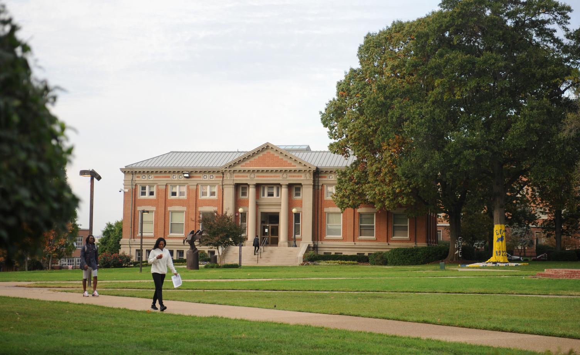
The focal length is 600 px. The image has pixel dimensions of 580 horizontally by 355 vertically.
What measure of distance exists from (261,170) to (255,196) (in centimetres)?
240

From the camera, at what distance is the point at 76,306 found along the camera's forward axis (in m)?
14.3

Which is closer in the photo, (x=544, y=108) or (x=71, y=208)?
(x=71, y=208)

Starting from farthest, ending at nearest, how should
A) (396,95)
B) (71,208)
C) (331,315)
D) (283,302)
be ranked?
(396,95)
(283,302)
(331,315)
(71,208)

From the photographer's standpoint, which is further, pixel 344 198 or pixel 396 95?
pixel 344 198

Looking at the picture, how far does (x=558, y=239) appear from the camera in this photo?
54750 millimetres

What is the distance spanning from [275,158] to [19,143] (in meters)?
50.4

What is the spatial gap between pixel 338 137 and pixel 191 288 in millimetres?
26585

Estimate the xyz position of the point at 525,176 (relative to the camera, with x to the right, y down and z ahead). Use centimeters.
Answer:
(1505, -9, 3847)

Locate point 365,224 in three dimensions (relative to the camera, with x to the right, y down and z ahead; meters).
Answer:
(6.84, 4.23, 54.22)

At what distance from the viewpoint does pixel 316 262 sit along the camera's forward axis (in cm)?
4859

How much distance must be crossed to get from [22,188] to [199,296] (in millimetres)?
14359

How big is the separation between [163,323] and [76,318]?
1.94m

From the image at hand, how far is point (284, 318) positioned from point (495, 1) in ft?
98.1

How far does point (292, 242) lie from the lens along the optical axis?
179 ft

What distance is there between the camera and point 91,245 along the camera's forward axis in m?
18.3

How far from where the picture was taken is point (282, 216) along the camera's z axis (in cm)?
5406

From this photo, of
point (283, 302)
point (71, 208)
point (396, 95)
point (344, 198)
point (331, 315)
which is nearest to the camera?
point (71, 208)

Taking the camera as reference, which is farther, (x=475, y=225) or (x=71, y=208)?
(x=475, y=225)

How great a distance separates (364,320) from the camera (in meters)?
12.7

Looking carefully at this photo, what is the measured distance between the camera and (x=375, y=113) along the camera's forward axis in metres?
38.6

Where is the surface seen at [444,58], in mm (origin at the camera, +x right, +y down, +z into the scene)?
(9099, -7014, 35312)

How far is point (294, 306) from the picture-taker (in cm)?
1503
